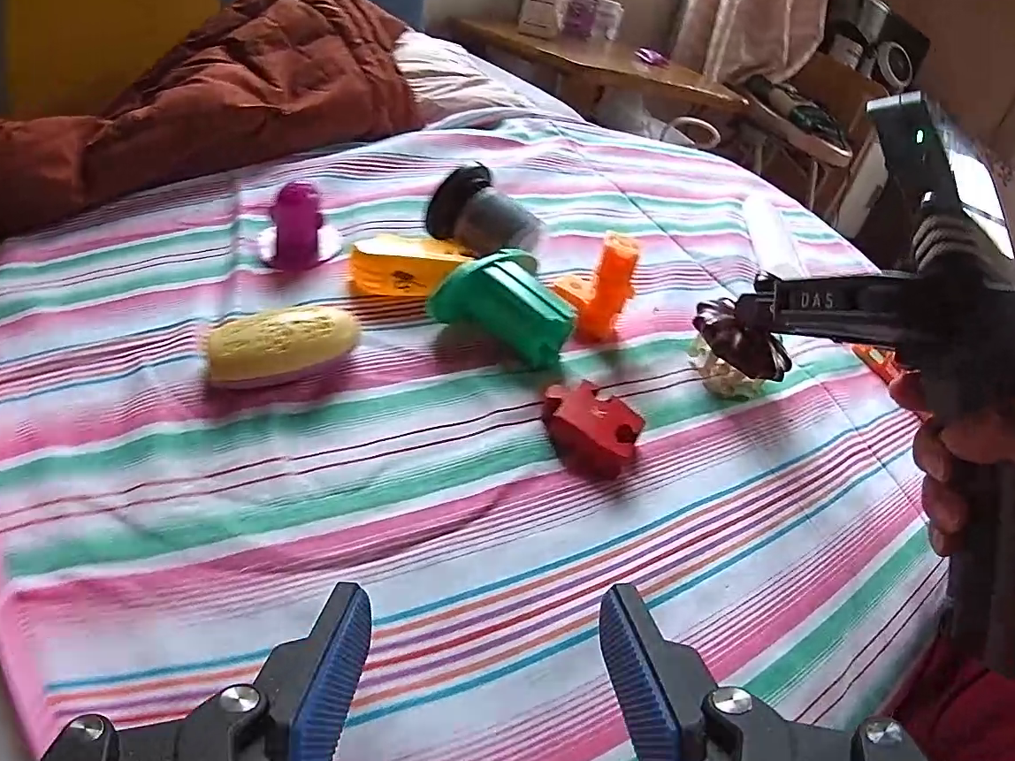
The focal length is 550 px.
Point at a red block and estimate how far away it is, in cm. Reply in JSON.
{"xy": [596, 431], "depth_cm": 22.9}
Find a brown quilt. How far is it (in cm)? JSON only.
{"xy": [292, 68], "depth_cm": 38.5}
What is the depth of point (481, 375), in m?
0.261
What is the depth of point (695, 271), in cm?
37.3
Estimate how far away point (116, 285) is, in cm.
25.9
